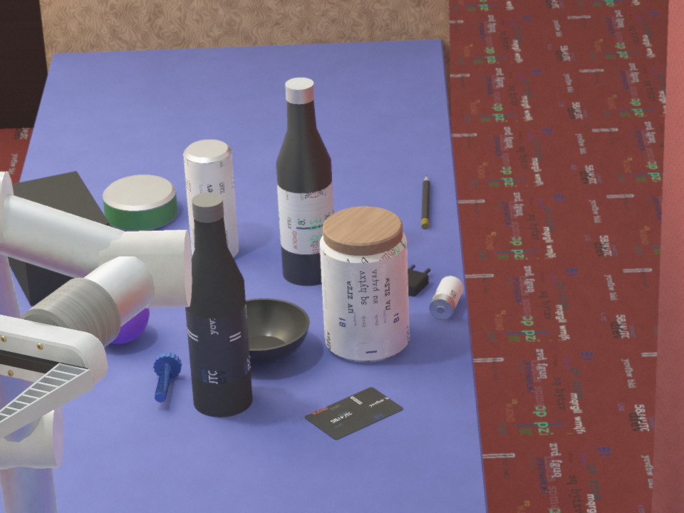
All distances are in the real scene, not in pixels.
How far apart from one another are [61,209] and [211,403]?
35.5 cm

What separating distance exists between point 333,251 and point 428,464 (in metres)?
0.251

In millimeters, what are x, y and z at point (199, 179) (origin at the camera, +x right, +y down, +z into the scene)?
(-157, -84, 2477)

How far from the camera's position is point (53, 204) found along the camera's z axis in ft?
8.193

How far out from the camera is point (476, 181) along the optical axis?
452.1 cm

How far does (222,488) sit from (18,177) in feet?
8.373

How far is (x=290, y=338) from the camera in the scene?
237.2 cm

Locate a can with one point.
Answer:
(140, 203)

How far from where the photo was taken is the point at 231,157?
8.152 ft

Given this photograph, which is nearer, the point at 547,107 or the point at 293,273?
the point at 293,273

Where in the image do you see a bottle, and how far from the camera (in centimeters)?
(303,187), 242.2 centimeters

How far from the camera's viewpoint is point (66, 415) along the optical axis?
2275 mm

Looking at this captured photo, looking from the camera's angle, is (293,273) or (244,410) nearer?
(244,410)

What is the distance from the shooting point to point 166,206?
260.1 centimetres

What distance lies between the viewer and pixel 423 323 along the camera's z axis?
2403mm

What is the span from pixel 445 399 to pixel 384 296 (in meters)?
0.122

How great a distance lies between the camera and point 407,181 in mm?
2688

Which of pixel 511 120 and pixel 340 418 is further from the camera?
pixel 511 120

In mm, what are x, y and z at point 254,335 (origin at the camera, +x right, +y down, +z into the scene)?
(-92, 84, 2386)
